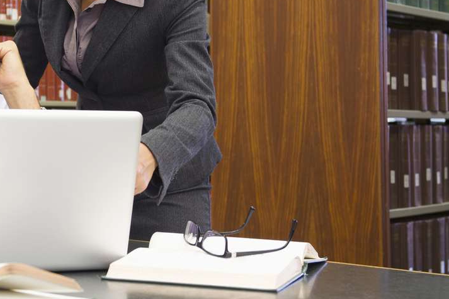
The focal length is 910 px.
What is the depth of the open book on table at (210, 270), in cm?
118.1
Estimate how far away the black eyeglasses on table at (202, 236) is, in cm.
128.1
